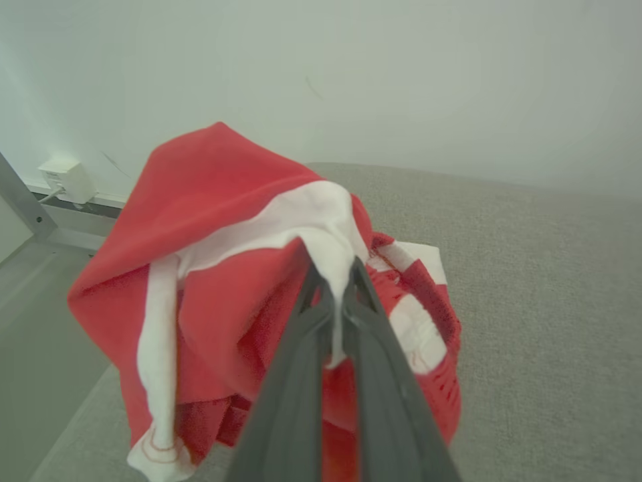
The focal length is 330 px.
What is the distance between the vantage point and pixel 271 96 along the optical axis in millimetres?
481

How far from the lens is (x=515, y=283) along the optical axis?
0.21 metres

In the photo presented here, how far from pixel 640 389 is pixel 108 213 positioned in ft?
2.88

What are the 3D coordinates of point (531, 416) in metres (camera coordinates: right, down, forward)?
(0.102, 0.084, 0.147)

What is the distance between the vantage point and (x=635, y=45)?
0.34 m

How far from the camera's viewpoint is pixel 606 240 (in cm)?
23.8

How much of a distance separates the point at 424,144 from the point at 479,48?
129mm

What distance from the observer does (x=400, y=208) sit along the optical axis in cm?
27.5

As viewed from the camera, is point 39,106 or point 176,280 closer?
point 176,280

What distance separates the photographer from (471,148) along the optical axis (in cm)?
45.3

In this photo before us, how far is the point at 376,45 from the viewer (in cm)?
40.5

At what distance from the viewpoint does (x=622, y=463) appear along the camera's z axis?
5.14 inches

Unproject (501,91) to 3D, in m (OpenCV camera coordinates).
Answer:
(0.226, -0.187, 0.400)

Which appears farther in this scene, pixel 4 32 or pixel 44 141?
pixel 44 141

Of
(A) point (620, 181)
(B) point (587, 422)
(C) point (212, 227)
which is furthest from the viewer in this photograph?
(A) point (620, 181)

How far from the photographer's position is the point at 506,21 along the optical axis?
35.6 centimetres

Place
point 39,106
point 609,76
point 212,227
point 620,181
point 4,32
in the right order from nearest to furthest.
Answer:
point 212,227
point 609,76
point 620,181
point 4,32
point 39,106

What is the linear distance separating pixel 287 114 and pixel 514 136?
31.9cm

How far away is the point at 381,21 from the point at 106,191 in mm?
654

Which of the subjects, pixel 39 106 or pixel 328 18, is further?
pixel 39 106

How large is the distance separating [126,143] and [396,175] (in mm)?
542

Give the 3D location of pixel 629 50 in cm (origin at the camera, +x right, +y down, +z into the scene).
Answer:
(34.0, -21.0, 33.9)

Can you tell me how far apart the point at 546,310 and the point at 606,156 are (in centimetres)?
36.2
